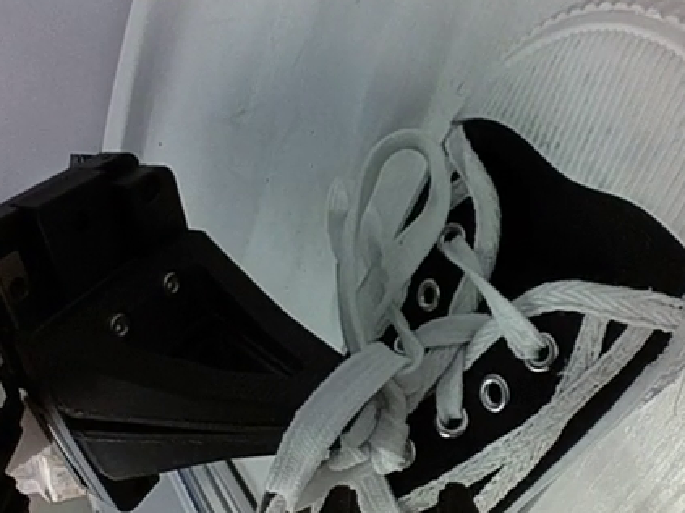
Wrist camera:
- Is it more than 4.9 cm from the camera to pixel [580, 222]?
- yes
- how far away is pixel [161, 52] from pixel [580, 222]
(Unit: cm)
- 44.4 cm
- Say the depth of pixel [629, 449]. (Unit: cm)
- 14.4 cm
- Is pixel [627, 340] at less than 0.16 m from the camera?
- yes
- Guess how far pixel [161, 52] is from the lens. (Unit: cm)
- 46.0 cm
